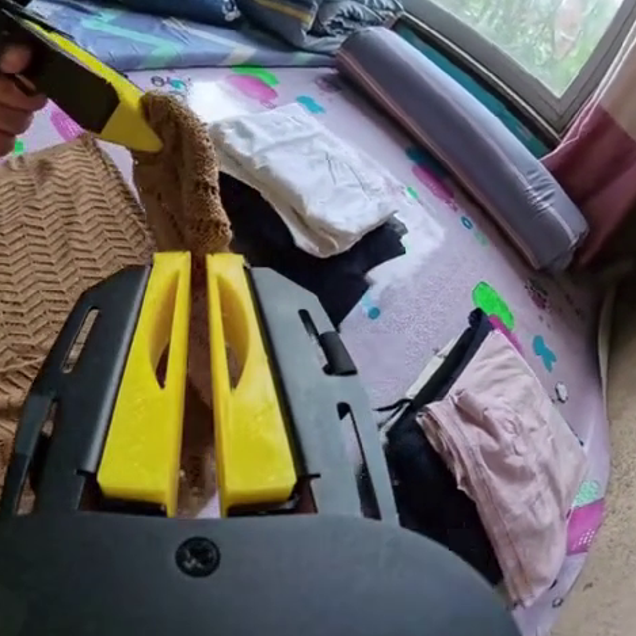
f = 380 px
1. The point at (450, 252) to the point at (67, 411), how far? Give it in cm. Number only.
93.4
2. The point at (79, 30) to the point at (297, 144), how far? Give it in cm. Number only.
65.5
3. How far does the point at (281, 38) sit from the point at (445, 247)? Give it in cm. Number only.
82.2
4. what depth is the point at (450, 252) at
Give it in cm. Number only.
90.5
